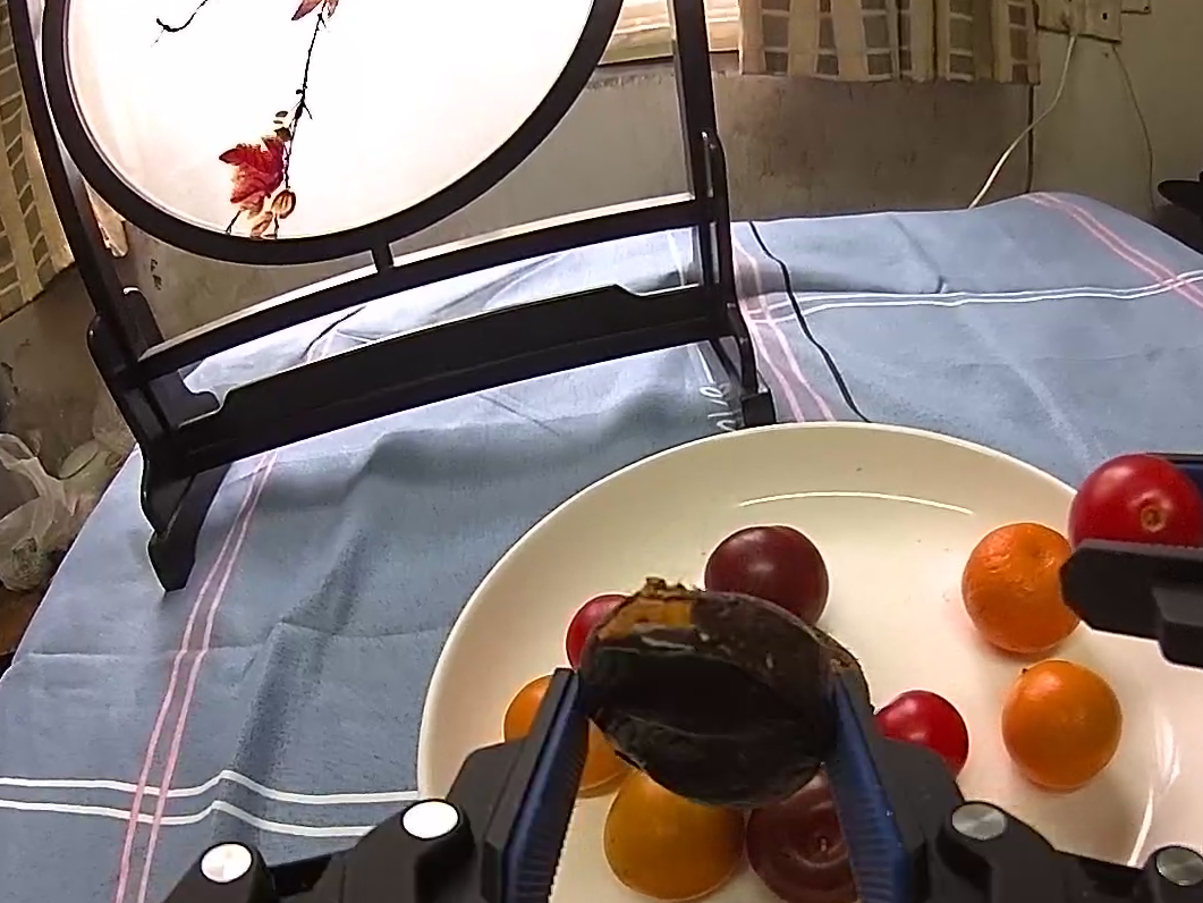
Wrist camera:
Would the camera flash's light be stronger by the time it reached the orange seen at column 1017, row 608 than at the wrinkled dark-brown fruit seen at column 709, row 690? -> no
With the camera turning leftward, would whatever is at the centre of the current view leave the shot later or earlier than the orange seen at column 1017, row 608? -> later
First claim: the wrinkled dark-brown fruit seen at column 709, row 690 is nearer the camera than the orange seen at column 1017, row 608. Second claim: the orange seen at column 1017, row 608 is nearer the camera than the wrinkled dark-brown fruit seen at column 709, row 690. Which is true, the first claim or the second claim? -> the first claim
Which direction, left or right from the camera's perspective, does the wrinkled dark-brown fruit seen at column 709, row 690 travel if someone pushes it directly away from the orange seen at column 1017, row 608? -> left
